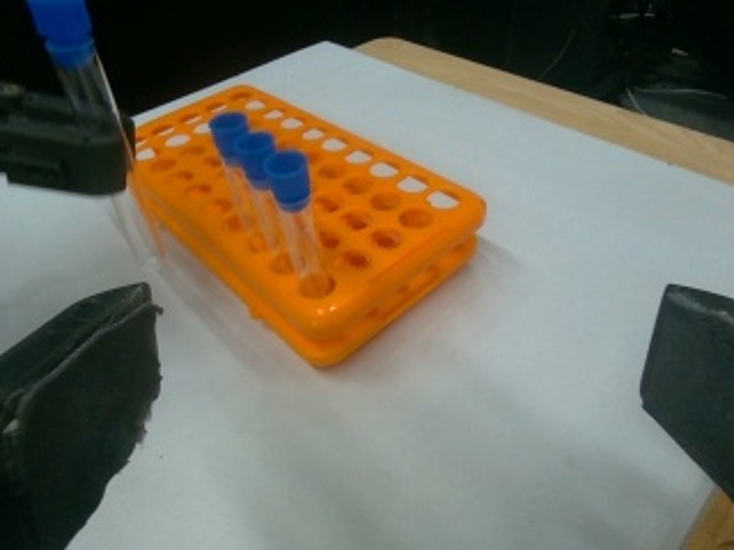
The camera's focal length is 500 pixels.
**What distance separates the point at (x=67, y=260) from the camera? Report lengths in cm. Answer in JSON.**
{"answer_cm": 32.7}

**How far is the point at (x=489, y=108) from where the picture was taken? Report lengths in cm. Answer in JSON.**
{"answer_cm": 44.1}

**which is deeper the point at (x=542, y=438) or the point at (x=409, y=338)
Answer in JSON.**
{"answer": "point at (x=409, y=338)"}

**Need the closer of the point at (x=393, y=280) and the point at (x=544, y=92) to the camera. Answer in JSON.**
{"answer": "point at (x=393, y=280)"}

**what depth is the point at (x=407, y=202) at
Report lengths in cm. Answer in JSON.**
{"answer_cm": 27.0}

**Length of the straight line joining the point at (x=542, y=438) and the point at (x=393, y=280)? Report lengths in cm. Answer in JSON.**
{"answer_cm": 9.6}

